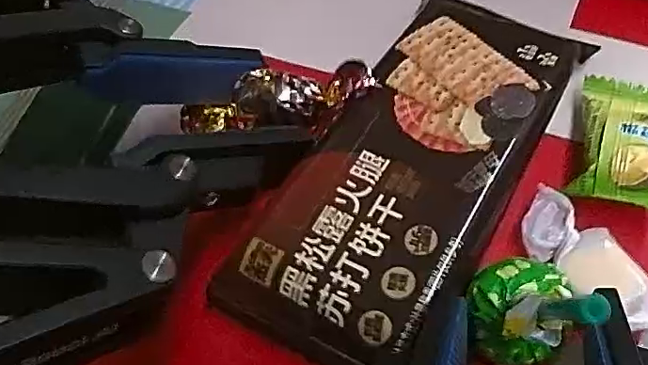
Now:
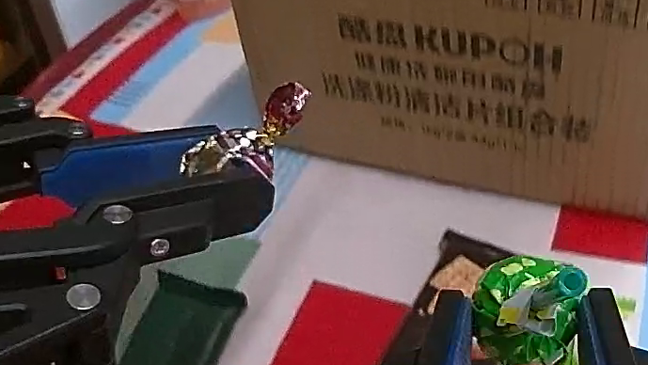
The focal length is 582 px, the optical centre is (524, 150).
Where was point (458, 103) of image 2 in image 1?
out of view
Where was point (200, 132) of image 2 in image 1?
moved
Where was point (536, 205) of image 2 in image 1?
out of view
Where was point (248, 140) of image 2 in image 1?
moved
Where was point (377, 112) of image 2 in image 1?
out of view
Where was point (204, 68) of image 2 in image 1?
out of view
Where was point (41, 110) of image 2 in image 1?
out of view
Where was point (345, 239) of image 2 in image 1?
[295, 3]
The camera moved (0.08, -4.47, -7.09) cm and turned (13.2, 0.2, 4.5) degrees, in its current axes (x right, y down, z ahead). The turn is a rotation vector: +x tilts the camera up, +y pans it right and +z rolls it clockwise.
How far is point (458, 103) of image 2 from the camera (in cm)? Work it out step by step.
In image 1: out of view, so can't triangulate
Depth by eye: about 26.0 cm
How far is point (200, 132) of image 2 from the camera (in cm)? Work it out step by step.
In image 1: it moved, so can't triangulate
Depth by eye: about 14.6 cm
